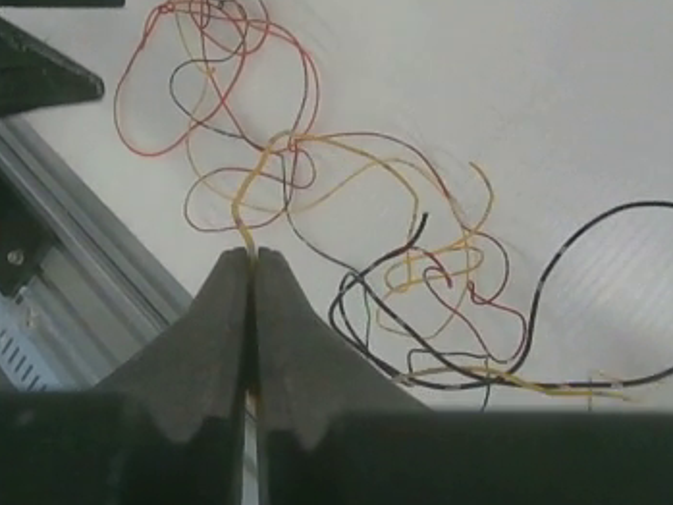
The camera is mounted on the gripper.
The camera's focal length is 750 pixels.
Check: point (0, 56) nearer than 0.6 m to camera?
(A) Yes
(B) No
(A)
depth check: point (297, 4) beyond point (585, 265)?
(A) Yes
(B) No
(A)
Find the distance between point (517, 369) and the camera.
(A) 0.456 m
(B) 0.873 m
(A)
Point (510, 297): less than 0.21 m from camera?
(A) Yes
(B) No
(B)
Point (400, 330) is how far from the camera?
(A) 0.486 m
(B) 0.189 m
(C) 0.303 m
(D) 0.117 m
(A)
